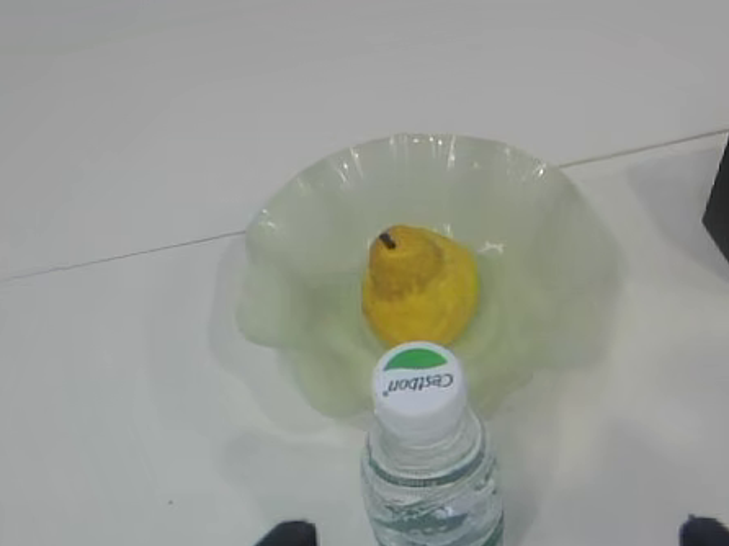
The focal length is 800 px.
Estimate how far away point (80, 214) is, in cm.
56.1
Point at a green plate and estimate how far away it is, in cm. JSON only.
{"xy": [563, 246], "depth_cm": 49.0}
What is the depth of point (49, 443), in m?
0.46
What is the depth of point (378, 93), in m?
0.63
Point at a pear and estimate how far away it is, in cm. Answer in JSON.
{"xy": [419, 286], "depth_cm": 43.9}
